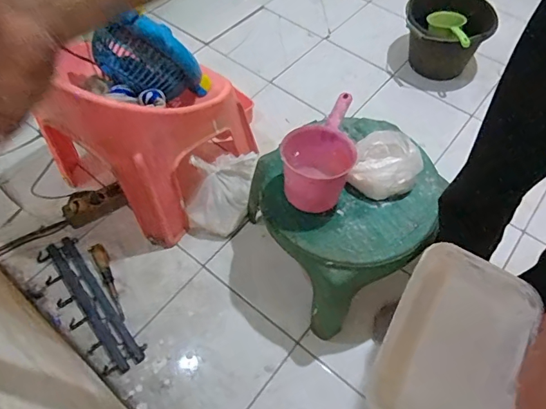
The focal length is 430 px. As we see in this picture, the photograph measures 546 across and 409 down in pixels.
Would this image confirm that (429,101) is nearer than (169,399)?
No

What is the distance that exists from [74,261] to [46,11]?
0.95 m

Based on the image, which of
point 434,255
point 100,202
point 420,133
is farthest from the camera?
point 420,133

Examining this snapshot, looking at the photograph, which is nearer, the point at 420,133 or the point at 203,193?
the point at 203,193

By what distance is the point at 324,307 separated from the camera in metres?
0.84

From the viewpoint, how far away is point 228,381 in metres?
0.93

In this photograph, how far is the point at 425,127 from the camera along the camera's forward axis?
133.3cm

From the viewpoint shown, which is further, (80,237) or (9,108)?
(80,237)

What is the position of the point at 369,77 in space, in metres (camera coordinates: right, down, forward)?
(0.323, -0.421, 1.372)

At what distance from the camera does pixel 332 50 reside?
142.0 centimetres

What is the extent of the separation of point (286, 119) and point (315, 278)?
650 mm

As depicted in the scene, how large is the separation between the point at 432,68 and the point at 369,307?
0.87m

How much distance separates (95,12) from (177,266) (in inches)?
34.53

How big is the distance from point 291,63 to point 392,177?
754mm

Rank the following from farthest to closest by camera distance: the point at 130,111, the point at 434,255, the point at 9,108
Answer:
the point at 130,111 → the point at 434,255 → the point at 9,108

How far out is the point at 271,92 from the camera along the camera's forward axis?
134.7 cm

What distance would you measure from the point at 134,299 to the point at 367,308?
544 millimetres

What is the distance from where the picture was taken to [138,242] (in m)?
1.12

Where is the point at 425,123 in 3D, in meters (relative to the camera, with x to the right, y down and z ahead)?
(0.500, -0.265, 1.338)

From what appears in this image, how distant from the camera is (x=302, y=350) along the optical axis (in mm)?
946

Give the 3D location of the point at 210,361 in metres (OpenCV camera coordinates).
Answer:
(-0.132, 0.339, 0.957)

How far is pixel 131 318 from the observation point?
1016 mm

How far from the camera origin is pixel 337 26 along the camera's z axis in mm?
1528
